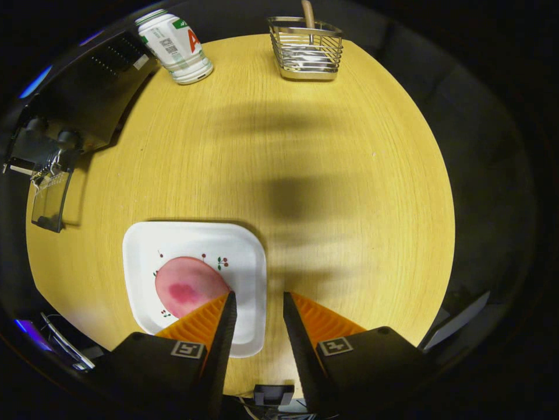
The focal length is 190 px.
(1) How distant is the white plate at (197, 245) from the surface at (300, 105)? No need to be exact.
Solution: Estimated: 197 mm.
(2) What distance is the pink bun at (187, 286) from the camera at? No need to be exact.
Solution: I'd estimate 148 mm.
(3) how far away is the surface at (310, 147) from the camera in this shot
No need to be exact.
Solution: It's about 172 mm away.
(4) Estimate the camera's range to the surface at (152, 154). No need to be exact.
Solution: 180 mm.
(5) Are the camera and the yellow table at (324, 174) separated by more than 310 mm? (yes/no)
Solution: No.
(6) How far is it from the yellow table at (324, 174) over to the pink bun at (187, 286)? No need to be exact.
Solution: My estimate is 172 mm.
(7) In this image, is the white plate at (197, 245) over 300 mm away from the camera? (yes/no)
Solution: No.
